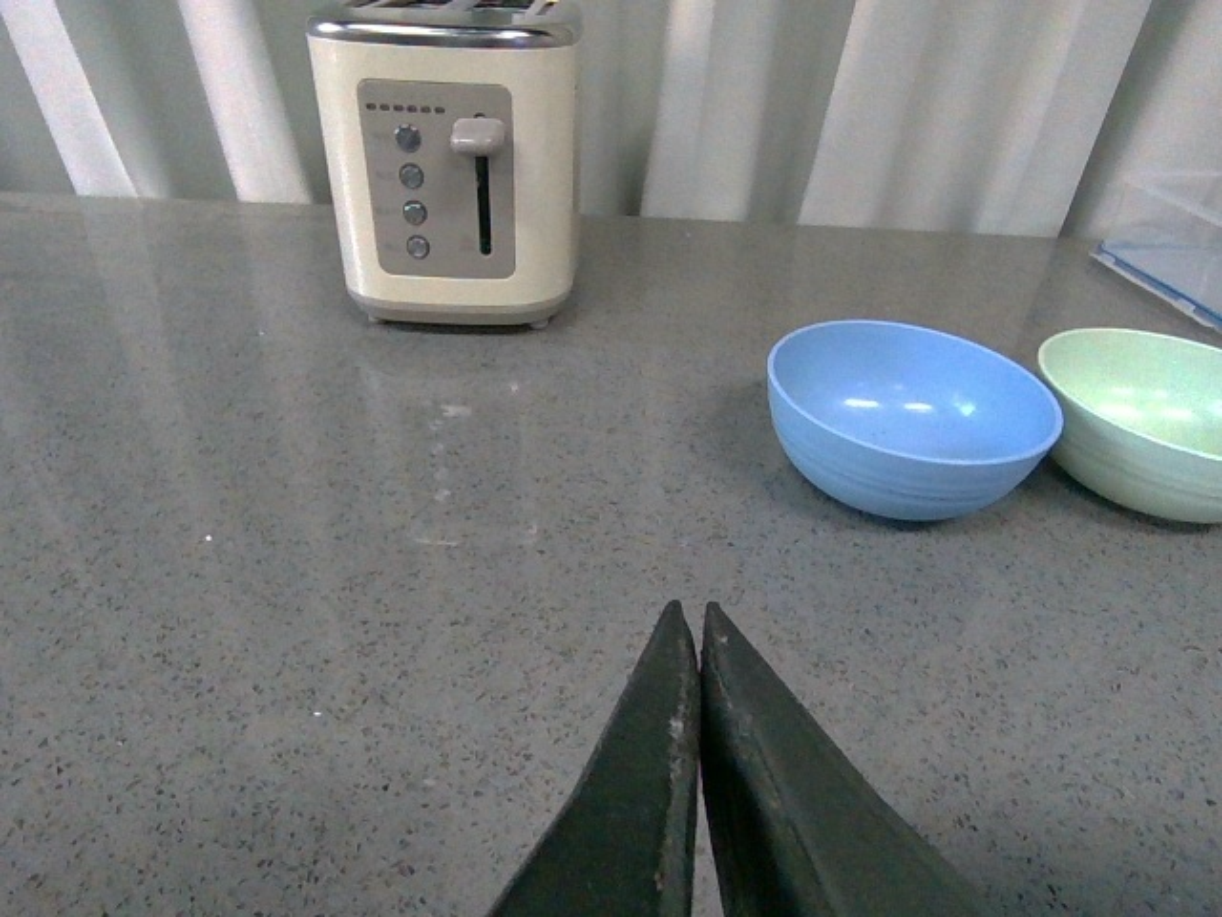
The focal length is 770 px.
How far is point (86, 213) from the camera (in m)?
0.690
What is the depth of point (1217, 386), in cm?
40.8
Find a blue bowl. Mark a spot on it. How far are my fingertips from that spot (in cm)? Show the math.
Where the fingertips would meet: at (677, 630), depth ≈ 10.2 cm
Blue bowl: at (915, 415), depth ≈ 40.9 cm
Ahead = object depth − fingertip depth = 40.9 − 10.2 = 30.7 cm
Right of the fingertips ≈ 15.5 cm
Down from the fingertips ≈ -5.1 cm
Straight-line distance = √(ahead² + right² + down²) = √(30.7² + 15.5² + (-5.1)²) = 34.8 cm
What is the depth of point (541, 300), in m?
0.490
